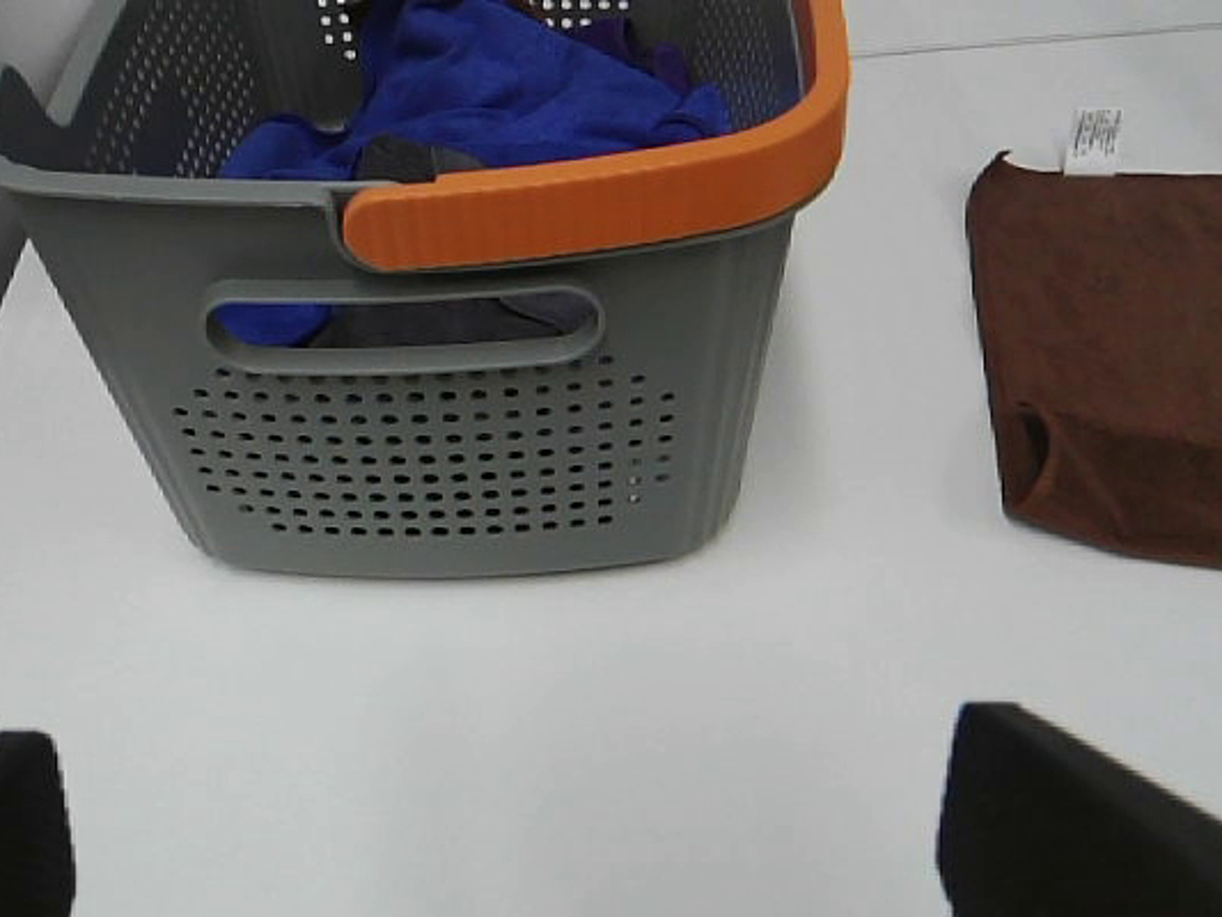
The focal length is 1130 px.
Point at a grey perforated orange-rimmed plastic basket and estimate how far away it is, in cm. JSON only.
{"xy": [583, 448], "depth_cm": 38.8}
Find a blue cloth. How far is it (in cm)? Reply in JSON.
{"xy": [471, 79], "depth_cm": 58.8}
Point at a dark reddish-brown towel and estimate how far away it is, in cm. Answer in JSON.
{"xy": [1103, 273], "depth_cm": 54.4}
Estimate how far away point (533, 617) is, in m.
0.439
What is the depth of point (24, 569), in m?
0.474
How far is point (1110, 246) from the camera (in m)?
0.558
